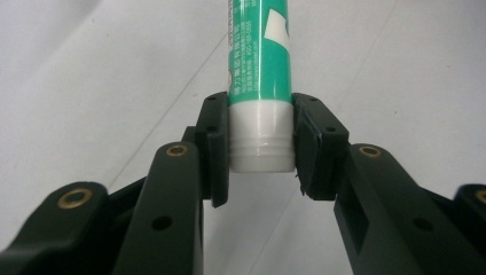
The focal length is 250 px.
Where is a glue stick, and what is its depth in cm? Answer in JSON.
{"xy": [260, 85], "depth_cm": 8.3}
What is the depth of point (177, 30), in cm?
16.9
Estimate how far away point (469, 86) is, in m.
0.177
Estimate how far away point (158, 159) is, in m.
0.068
